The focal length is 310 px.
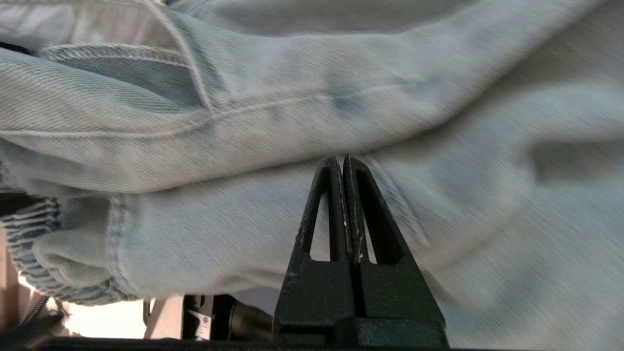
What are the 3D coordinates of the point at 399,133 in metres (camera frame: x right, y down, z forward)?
(0.043, -0.021, 0.157)

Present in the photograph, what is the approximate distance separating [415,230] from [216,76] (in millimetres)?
121

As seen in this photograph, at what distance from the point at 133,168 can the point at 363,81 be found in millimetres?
122

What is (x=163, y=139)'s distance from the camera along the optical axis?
6.17 inches

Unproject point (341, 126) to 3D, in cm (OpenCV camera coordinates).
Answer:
(1.3, -2.3, 14.7)

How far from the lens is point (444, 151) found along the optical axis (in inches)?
6.38

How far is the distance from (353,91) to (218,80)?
6.5 cm

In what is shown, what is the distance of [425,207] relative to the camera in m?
0.151

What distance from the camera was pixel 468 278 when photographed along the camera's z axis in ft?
0.504

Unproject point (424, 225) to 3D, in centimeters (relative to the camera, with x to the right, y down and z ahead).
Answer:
(5.2, 2.3, 14.8)

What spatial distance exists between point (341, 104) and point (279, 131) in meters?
0.032

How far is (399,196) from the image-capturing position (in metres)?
0.154

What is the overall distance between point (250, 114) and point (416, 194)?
9.0 centimetres

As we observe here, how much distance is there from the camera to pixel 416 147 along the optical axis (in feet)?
0.540

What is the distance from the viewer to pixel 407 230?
0.147m

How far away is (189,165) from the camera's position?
0.518 ft

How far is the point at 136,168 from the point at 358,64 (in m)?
0.120

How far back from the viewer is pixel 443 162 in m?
0.160
